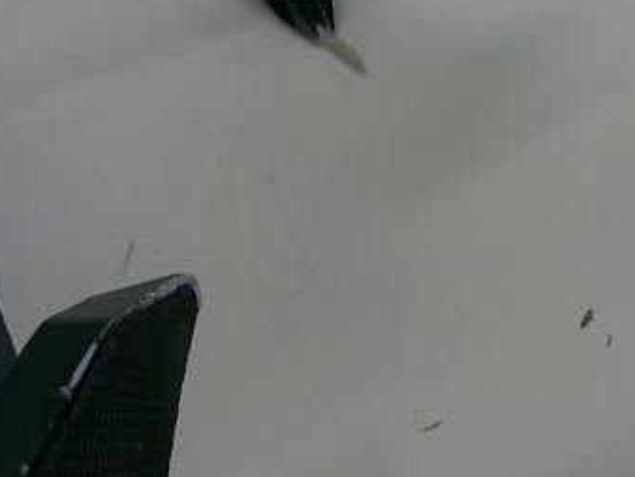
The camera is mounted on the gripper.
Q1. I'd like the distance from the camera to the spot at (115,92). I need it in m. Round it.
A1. 0.30

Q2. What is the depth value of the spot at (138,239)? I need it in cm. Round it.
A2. 26

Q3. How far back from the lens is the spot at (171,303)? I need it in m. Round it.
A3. 0.09

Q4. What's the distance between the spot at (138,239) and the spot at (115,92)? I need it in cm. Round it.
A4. 7

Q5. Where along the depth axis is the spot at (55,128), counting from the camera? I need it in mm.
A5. 291

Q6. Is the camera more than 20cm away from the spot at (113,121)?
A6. Yes

